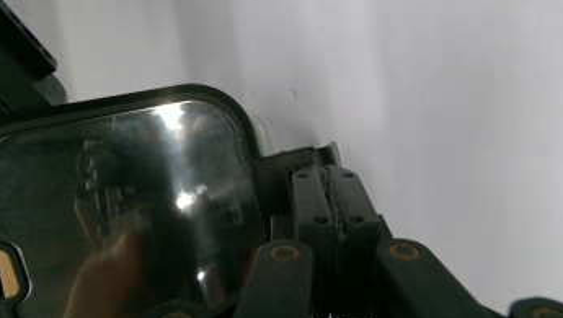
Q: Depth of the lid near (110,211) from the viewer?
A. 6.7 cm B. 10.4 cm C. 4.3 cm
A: B
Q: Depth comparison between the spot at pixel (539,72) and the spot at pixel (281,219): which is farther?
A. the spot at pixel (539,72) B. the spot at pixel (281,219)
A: A
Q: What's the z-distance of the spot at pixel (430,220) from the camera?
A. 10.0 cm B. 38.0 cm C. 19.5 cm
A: C
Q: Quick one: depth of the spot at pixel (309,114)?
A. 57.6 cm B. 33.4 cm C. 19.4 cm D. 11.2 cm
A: C
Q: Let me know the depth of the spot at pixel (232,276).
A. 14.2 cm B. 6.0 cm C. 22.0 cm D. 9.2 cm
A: D
